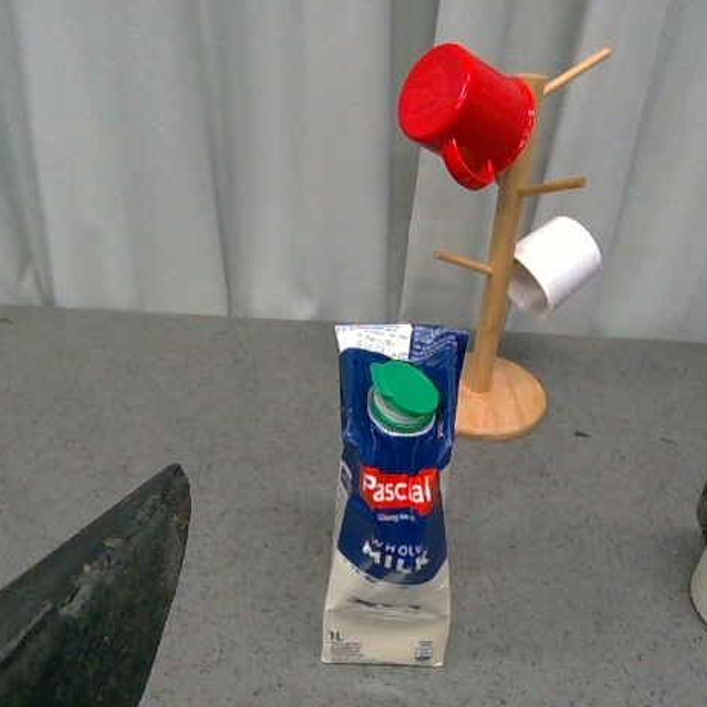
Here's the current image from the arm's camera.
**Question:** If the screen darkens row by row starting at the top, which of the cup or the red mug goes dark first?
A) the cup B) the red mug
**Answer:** B

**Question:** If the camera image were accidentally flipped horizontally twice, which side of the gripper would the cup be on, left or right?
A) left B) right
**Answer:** B

